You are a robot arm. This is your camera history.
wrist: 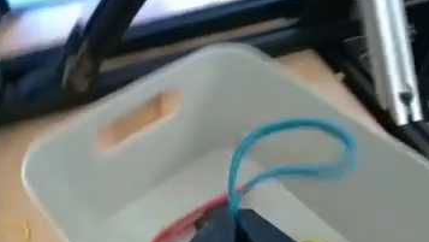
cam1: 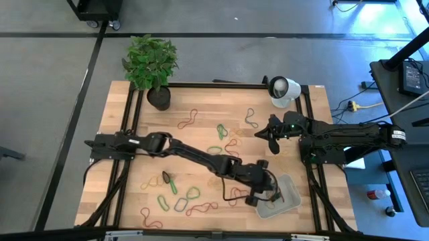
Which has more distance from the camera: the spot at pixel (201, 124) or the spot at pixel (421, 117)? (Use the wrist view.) The spot at pixel (421, 117) is further.
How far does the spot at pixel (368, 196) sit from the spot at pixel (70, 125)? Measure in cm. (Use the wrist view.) Straight line: 14.7 cm.
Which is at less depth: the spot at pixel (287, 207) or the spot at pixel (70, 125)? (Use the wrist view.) The nearer one is the spot at pixel (70, 125).
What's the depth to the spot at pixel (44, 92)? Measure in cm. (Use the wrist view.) Roughly 28.8 cm.
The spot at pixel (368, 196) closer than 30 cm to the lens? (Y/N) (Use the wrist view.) Y.
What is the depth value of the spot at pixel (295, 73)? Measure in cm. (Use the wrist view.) Close to 32.0 cm.
